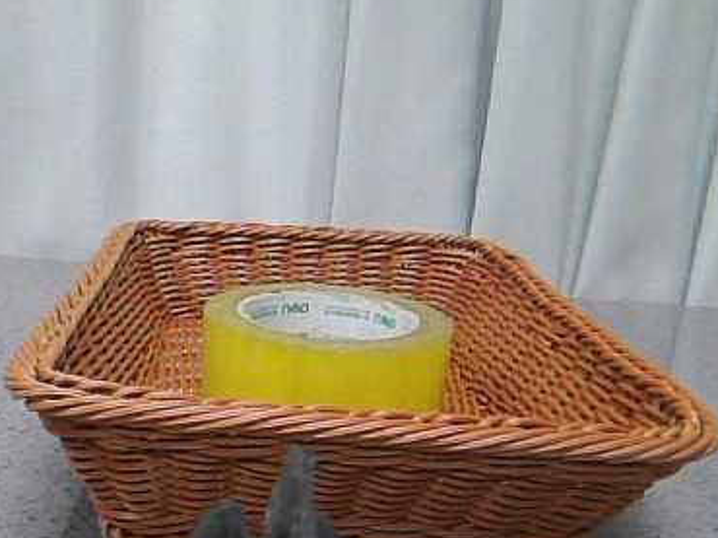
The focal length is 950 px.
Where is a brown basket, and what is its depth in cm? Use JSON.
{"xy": [507, 453], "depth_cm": 29.7}
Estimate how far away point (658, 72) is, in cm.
74.9
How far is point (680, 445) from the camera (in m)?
0.302
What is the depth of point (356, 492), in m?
0.322
